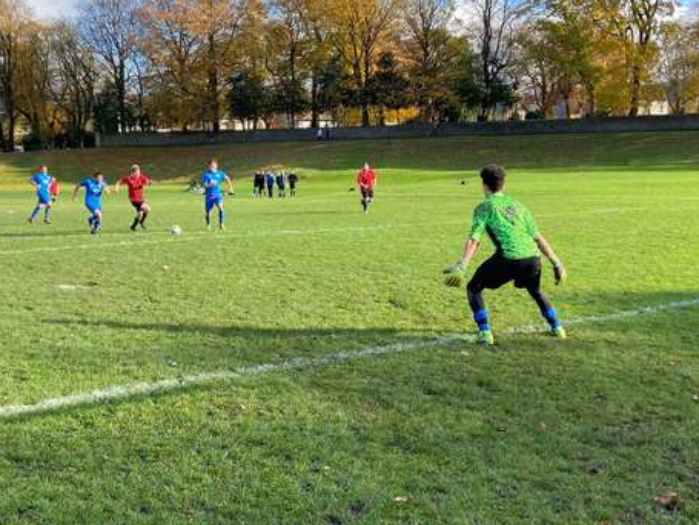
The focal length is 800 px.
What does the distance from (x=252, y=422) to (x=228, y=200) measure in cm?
3114

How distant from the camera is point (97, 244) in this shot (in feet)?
53.6

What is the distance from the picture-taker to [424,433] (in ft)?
17.8

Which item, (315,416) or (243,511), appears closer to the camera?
(243,511)

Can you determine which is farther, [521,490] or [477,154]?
[477,154]

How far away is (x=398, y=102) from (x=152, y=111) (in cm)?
2439

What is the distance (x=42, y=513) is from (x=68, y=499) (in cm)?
19

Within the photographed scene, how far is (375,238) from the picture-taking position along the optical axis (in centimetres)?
1700

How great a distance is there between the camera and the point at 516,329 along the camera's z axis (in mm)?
8555

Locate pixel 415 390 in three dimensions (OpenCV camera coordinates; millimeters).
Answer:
(525, 1028, 6392)

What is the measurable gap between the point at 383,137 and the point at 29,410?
222ft

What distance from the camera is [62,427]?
5.37m

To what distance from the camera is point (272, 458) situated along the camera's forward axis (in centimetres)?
493

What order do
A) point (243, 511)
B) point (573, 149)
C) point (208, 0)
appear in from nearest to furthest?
point (243, 511), point (573, 149), point (208, 0)

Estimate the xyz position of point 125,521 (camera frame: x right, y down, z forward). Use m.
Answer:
(-1.16, 1.34, 4.03)

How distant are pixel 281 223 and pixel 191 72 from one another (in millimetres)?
59301

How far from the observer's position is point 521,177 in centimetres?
4631

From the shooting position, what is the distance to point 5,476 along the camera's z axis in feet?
14.9

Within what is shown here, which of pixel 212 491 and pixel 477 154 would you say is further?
pixel 477 154

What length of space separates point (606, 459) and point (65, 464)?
10.9 ft

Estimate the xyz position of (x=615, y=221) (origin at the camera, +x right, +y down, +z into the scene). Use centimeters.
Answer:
(638, -97, 1962)

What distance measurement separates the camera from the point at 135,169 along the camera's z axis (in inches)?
746

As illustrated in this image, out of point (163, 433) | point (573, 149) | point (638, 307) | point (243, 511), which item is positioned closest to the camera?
point (243, 511)
